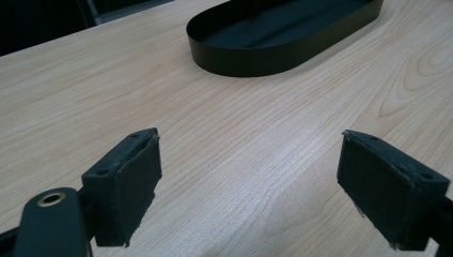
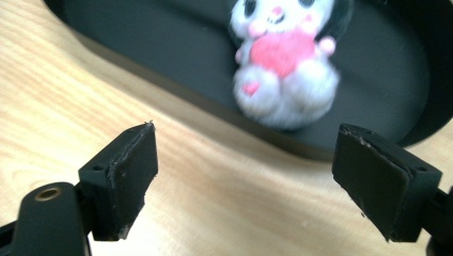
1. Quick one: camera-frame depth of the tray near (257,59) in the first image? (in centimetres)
22.3
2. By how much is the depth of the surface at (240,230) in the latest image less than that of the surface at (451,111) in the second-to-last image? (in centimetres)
3.7
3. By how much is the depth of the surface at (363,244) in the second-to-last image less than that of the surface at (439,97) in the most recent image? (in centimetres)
3.0
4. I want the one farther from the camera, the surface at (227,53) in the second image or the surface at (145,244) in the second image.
surface at (227,53) in the second image
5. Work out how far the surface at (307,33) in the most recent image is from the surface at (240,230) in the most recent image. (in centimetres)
11.5
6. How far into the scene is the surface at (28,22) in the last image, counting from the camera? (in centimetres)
18.3
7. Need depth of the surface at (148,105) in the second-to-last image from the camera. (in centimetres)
22.1
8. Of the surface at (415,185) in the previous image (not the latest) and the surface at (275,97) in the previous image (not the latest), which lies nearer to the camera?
surface at (415,185) in the previous image (not the latest)
